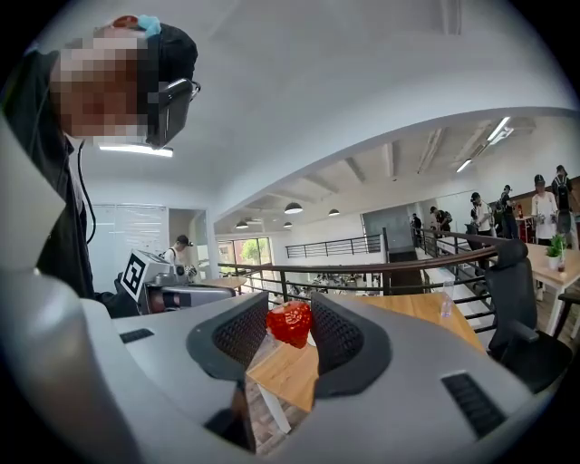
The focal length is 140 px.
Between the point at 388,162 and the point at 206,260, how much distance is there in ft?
19.21

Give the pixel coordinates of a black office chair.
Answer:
(518, 309)

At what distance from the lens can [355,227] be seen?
19.192 ft

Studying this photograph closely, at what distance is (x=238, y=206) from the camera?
2.33 meters

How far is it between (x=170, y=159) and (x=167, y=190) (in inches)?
26.41

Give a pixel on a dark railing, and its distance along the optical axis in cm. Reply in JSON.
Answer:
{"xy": [362, 271], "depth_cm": 108.1}

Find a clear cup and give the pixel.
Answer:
[446, 296]

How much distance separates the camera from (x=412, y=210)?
4444mm

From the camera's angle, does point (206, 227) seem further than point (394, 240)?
No

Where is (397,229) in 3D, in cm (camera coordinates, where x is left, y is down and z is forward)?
(-450.5, -12.2, 492.5)

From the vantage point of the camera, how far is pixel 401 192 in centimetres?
446.7

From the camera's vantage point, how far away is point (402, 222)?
15.581ft

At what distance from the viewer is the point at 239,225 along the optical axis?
5132 millimetres

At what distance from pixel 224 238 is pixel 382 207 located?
275.97 inches

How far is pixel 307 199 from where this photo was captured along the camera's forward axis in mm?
6204

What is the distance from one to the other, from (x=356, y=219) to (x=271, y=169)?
525.6 cm

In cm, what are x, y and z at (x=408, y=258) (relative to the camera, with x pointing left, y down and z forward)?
(-457.4, 100.7, 432.3)

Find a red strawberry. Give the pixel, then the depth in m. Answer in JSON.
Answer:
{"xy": [288, 323], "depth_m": 0.127}

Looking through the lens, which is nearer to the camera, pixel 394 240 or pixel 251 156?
pixel 251 156

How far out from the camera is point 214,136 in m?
2.11

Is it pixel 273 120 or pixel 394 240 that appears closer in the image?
pixel 273 120
